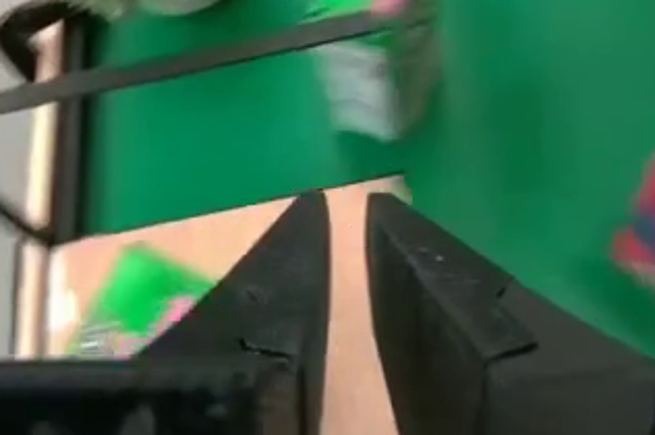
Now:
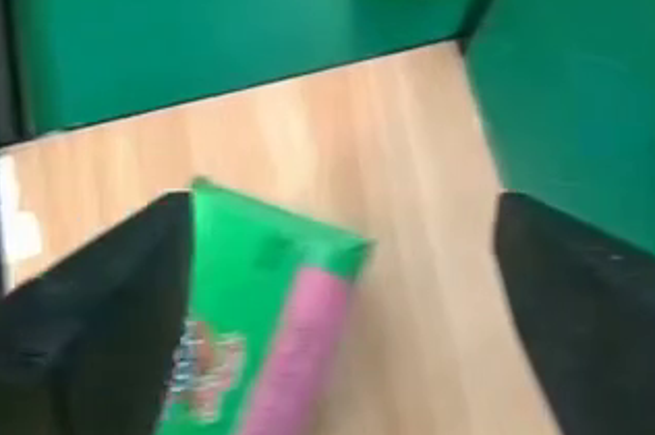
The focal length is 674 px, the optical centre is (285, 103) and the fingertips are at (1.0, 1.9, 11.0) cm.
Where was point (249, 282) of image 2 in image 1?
[144, 303]
